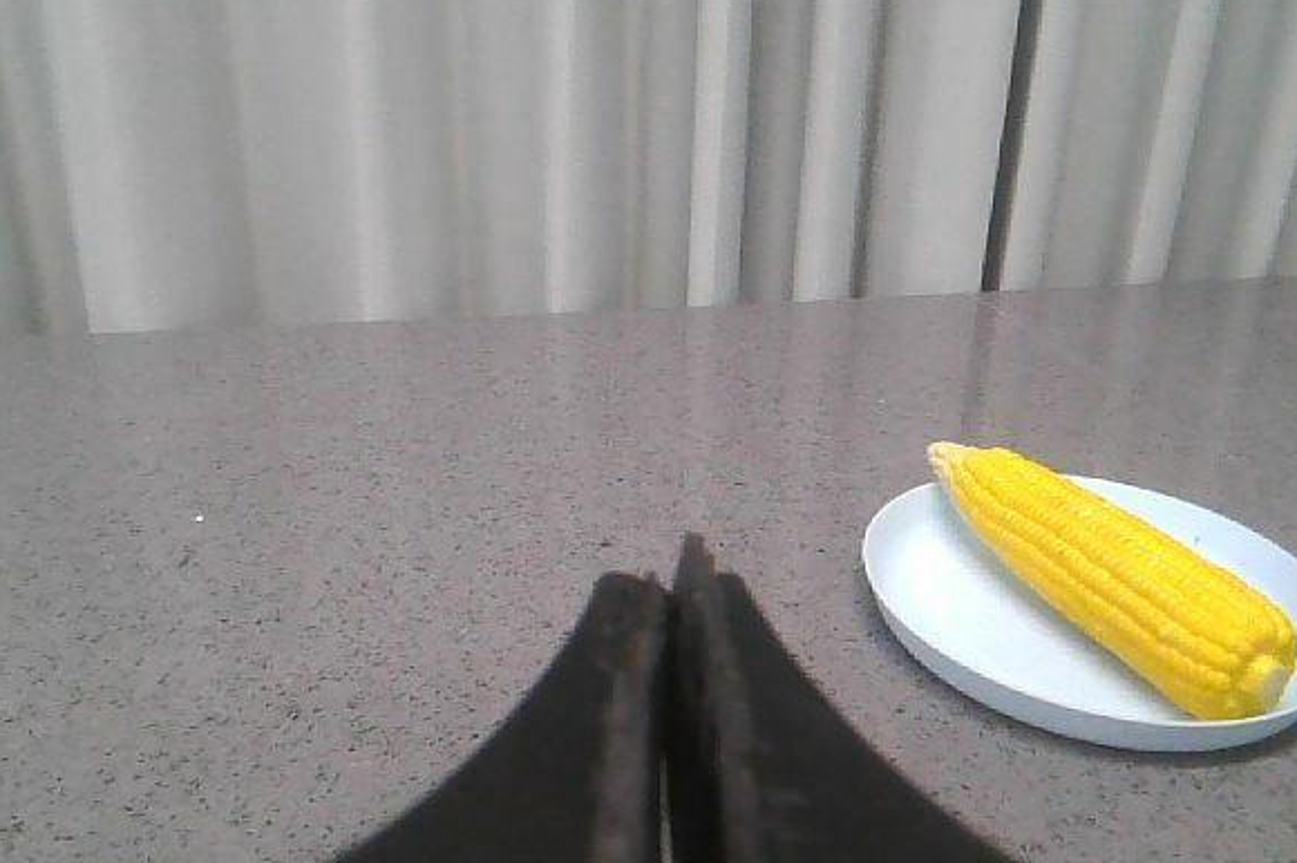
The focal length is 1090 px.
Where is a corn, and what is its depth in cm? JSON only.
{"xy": [1201, 636], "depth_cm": 37.8}
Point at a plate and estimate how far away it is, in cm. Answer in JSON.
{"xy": [958, 609], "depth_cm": 45.0}
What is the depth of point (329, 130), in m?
0.733
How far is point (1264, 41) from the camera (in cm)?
86.7
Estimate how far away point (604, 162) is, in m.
0.784
